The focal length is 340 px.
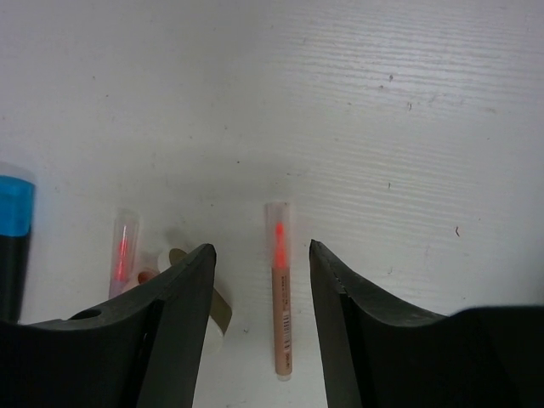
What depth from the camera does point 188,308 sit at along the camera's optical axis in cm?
10.2

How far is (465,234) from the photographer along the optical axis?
0.648ft

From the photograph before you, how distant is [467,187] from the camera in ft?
0.627

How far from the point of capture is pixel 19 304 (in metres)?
0.226

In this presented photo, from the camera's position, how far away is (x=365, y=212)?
199 millimetres

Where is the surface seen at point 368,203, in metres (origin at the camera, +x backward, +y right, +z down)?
(-0.197, 0.056, -0.002)

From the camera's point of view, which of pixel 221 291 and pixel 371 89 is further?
pixel 221 291

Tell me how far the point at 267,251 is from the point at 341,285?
0.117 m

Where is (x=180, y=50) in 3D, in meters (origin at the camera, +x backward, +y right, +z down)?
(-0.185, -0.052, -0.086)

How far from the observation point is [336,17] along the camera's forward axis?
17.6 centimetres

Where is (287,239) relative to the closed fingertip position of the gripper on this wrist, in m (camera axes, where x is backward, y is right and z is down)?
(-0.056, 0.014, 0.001)

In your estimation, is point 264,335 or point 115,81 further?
point 264,335

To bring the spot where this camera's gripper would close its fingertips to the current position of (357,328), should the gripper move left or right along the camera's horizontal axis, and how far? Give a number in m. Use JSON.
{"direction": "right", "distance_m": 0.022}

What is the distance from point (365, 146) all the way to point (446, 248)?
0.079 metres

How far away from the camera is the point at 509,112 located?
0.592 ft

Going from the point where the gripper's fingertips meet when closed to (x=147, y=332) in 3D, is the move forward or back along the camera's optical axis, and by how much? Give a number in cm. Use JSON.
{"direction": "back", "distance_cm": 7.8}

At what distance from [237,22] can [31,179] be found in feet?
0.520

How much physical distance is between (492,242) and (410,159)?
0.234ft

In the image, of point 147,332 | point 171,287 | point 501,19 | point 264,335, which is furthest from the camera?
point 264,335

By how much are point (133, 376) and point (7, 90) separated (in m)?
0.212

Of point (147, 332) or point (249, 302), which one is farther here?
point (249, 302)

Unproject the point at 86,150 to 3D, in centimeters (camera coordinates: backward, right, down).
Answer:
(-20.2, -11.3, -3.4)

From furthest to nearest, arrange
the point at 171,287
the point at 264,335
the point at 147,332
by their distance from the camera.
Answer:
the point at 264,335, the point at 171,287, the point at 147,332

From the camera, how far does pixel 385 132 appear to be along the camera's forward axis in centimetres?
18.7

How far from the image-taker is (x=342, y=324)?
7.6 centimetres

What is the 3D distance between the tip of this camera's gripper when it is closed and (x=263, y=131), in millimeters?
76

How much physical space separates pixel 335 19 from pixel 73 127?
0.163 meters
